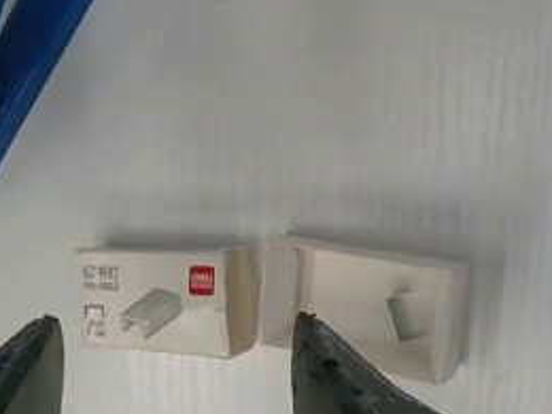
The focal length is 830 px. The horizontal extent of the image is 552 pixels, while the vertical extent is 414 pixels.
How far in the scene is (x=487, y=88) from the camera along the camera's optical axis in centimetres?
21.4

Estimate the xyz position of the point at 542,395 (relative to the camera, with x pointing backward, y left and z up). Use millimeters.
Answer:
(-217, -67, -48)

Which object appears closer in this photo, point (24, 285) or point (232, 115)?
point (232, 115)

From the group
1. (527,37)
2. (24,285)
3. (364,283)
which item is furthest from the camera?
(24,285)

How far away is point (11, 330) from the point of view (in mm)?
291

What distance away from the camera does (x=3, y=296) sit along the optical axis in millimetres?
291

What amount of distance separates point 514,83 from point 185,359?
0.127 m

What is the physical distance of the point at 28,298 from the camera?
285mm

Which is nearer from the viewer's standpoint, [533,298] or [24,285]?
[533,298]

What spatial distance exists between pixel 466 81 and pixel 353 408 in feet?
0.437

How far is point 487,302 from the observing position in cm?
22.0

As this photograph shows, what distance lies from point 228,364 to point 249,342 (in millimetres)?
15

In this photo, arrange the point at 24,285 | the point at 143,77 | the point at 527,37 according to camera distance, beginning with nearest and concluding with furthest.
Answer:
the point at 527,37, the point at 143,77, the point at 24,285

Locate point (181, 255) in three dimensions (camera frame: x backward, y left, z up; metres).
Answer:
(-0.239, 0.027, -0.014)

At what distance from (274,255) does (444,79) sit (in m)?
0.067

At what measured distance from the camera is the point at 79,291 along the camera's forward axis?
255 millimetres

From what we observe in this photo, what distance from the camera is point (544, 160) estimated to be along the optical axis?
0.691 ft

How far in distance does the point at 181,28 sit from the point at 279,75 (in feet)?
0.115

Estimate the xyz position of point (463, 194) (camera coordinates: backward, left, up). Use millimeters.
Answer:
(-220, -48, 3)

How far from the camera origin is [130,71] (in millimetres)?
257

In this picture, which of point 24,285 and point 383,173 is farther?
point 24,285

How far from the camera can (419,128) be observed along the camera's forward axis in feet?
0.730

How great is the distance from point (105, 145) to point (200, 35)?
0.049 metres
